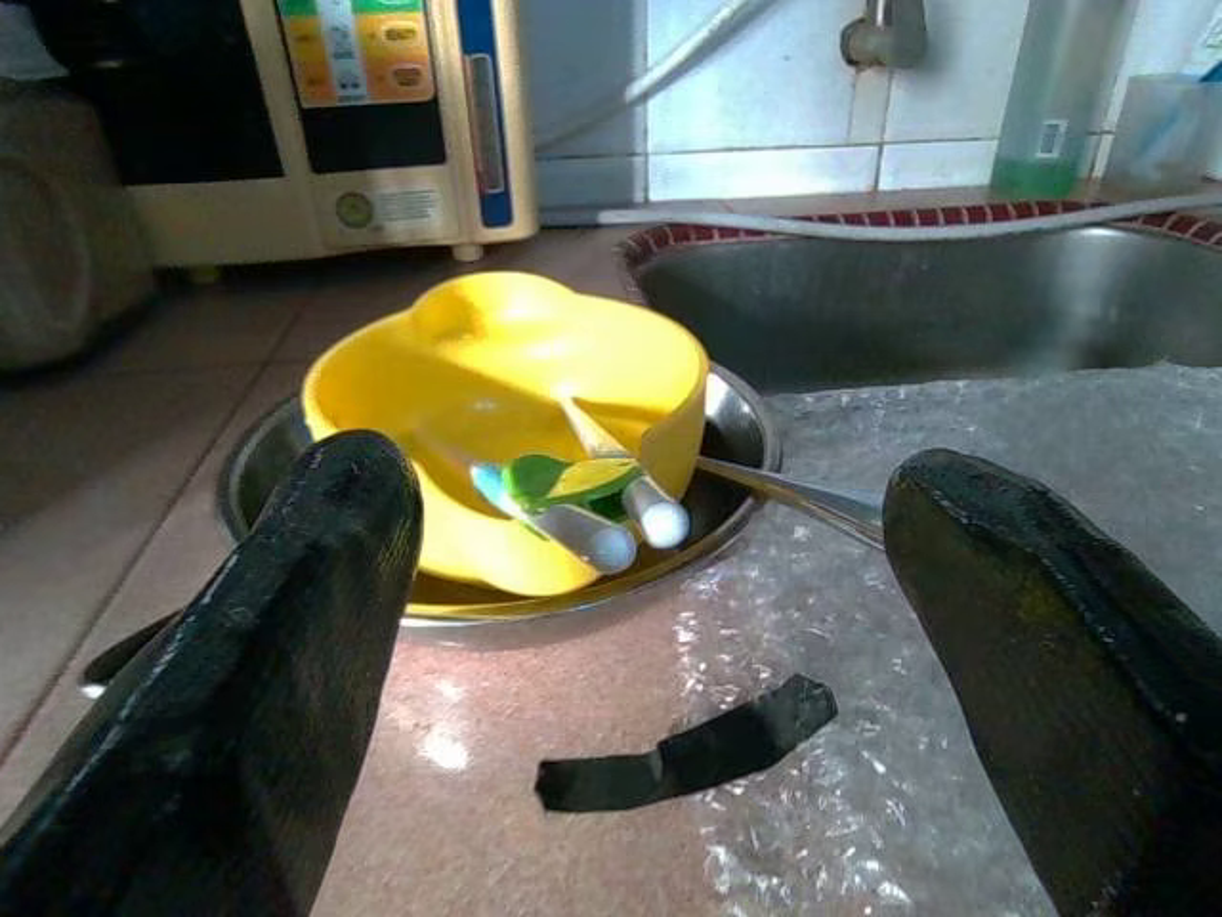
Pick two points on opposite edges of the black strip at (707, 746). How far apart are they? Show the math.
Actual size ≈ 6.3 cm
Edge pixels: (543, 803), (836, 703)
Size in pixels = √((836 − 543)² + (803 − 703)²) = 310 px
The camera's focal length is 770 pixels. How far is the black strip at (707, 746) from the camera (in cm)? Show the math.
Distance = focal length × actual size ÷ size in pixels = 770 × 6.3 ÷ 310 = 15.6 cm
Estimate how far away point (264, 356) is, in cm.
35.3
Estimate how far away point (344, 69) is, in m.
0.38
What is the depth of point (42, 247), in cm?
31.9
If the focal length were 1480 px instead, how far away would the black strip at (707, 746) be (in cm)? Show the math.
Distance = focal length × actual size ÷ size in pixels = 1480 × 6.3 ÷ 310 = 30.1 cm
